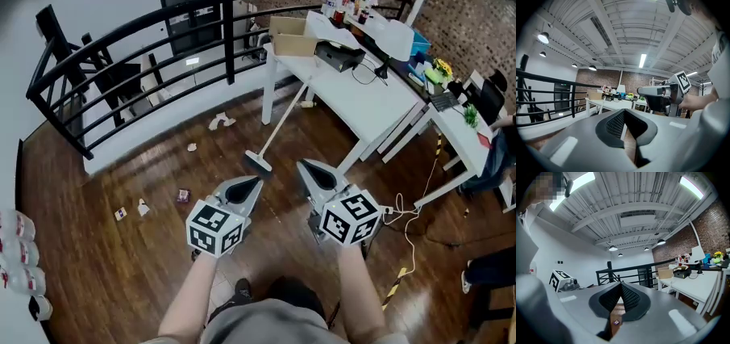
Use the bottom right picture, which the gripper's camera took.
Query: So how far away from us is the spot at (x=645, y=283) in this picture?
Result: Roughly 6.4m.
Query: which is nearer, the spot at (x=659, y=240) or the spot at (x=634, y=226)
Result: The spot at (x=634, y=226).
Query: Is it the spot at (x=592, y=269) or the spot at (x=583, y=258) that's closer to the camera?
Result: The spot at (x=583, y=258).
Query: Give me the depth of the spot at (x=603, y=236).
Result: Roughly 3.1m.
